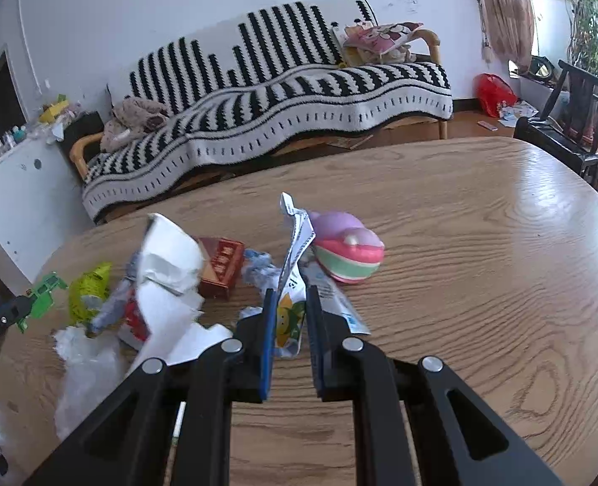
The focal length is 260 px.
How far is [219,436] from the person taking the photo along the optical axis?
0.147 ft

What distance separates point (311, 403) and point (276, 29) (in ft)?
4.957

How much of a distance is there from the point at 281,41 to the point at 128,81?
91.1 centimetres

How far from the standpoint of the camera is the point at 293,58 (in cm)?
108.1

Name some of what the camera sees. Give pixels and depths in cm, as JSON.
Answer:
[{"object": "wooden table", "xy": [479, 253], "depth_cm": 19.7}, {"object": "crumpled wrapper", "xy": [292, 315], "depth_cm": 13.1}]

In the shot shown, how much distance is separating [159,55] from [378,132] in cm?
126.5

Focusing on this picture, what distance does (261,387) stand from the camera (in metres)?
0.067

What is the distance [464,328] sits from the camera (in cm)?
15.6

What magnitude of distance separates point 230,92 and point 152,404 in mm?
1359

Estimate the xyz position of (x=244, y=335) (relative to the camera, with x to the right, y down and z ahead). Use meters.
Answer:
(-0.019, 0.033, 0.087)

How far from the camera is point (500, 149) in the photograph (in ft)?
1.015

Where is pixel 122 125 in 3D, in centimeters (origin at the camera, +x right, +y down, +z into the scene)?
(-95.0, -62.6, 103.8)

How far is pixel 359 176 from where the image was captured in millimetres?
333

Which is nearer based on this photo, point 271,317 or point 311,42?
point 271,317

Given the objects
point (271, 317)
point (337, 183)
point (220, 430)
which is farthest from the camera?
point (337, 183)

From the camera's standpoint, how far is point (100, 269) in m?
0.260

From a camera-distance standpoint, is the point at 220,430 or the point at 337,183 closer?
the point at 220,430

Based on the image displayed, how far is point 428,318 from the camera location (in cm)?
17.1
